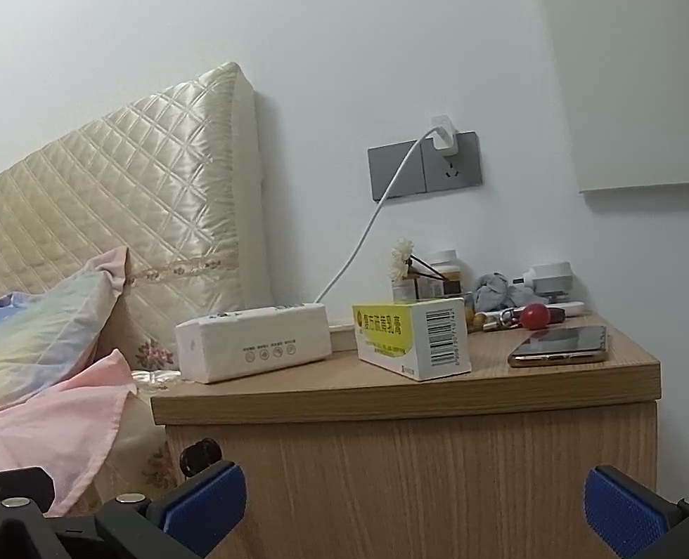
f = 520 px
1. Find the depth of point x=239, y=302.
About 30.2in.
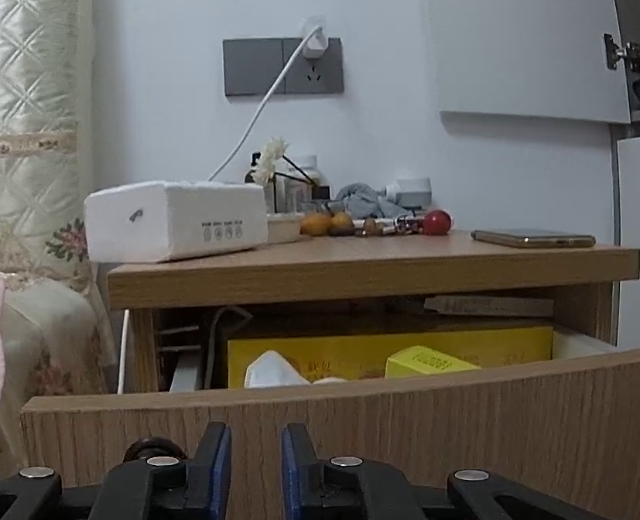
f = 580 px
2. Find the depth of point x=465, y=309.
About 18.0in.
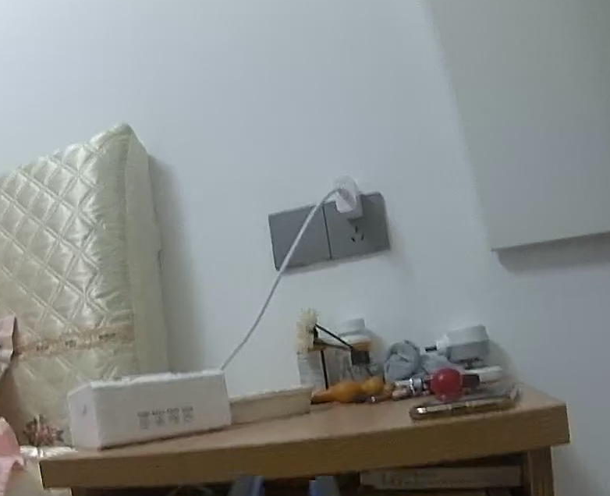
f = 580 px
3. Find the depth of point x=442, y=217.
About 31.5in.
